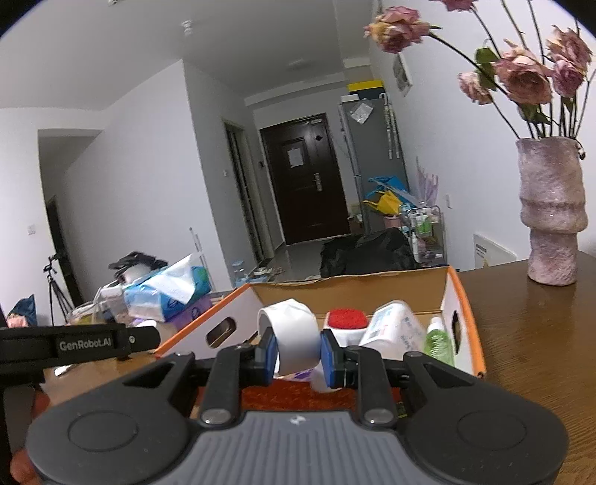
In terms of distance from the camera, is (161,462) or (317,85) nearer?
(161,462)

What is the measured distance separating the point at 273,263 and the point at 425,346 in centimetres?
356.9

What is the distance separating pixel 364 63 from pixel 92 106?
3432 mm

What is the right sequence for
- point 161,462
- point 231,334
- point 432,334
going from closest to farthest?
point 161,462, point 432,334, point 231,334

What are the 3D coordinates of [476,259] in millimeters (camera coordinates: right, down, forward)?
(897, -50, 1196)

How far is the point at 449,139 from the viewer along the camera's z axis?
49.15 inches

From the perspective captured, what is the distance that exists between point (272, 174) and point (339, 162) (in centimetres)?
113.3

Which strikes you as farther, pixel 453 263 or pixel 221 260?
pixel 221 260

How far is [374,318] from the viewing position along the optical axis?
0.868 ft

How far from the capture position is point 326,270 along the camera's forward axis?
4.551 ft

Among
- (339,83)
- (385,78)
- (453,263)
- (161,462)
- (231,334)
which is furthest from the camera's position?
(339,83)

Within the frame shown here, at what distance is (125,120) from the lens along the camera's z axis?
2.397 meters

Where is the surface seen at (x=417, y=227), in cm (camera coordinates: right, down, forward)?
(77.1, -27.2, 167.4)

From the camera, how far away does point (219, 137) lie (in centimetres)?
294.1

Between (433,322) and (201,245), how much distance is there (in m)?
2.684

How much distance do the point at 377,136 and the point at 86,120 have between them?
337.9 centimetres

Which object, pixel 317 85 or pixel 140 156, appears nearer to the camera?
pixel 140 156

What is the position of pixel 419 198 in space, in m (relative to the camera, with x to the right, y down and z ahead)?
(1.062, -0.620, 2.221)

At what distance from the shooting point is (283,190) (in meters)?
4.522

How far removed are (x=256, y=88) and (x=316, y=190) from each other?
1.967 meters

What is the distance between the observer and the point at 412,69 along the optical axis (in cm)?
140.1

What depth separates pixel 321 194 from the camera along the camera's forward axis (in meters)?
4.447

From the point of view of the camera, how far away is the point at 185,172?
2495 millimetres
